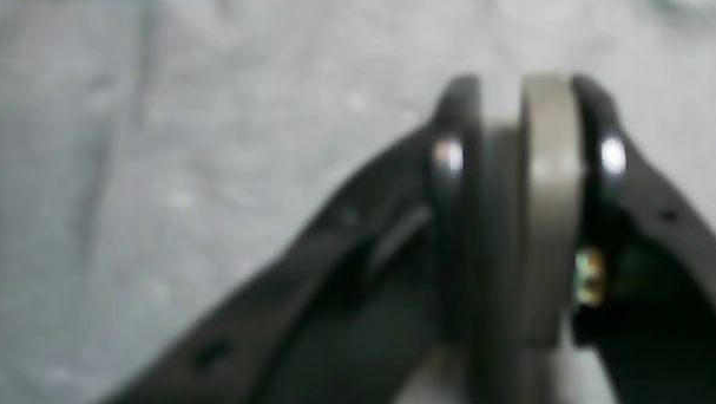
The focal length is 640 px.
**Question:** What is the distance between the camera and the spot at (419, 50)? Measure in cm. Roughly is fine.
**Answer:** about 15 cm

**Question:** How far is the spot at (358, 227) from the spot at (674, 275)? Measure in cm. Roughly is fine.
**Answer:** about 4 cm

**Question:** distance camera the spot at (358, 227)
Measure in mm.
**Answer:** about 85 mm

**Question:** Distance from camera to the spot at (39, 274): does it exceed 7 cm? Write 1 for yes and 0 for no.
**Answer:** 1

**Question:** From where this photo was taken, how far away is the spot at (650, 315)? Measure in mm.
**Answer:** about 77 mm

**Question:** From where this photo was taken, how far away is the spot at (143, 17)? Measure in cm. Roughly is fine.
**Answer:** about 15 cm

